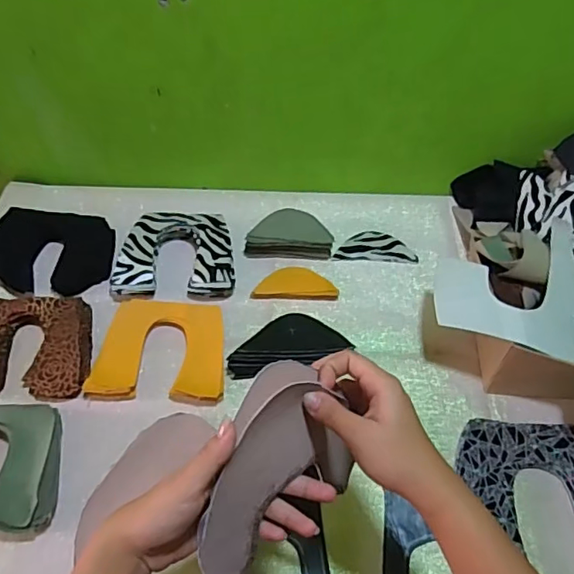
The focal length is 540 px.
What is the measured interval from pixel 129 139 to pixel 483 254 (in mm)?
518

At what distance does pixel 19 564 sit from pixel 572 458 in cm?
59.0

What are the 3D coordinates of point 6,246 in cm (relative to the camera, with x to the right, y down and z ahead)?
(-38.7, -5.6, 75.3)

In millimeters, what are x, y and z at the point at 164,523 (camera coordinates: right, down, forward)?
(-75, 146, 335)

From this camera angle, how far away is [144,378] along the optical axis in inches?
25.84

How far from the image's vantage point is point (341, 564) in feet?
1.77

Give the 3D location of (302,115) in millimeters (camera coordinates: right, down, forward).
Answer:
(21, -230, 726)

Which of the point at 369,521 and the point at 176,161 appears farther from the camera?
the point at 176,161

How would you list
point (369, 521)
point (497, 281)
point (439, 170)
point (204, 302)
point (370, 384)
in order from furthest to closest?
1. point (439, 170)
2. point (204, 302)
3. point (497, 281)
4. point (369, 521)
5. point (370, 384)

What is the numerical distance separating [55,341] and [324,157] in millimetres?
440

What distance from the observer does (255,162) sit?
0.82 m

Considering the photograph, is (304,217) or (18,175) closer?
(304,217)

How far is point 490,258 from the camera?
621 millimetres

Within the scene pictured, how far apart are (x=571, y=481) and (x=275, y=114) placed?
1.860 ft

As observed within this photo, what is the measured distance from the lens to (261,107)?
72.6 cm

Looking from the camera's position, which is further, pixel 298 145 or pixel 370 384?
pixel 298 145

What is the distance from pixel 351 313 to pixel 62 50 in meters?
0.49

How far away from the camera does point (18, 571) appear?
0.55 meters

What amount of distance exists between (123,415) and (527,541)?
459 mm

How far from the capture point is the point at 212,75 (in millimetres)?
692

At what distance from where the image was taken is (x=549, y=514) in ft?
1.83

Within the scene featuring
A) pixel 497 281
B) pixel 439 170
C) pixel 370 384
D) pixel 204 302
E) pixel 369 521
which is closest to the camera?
pixel 370 384

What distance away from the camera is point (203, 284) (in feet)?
2.29
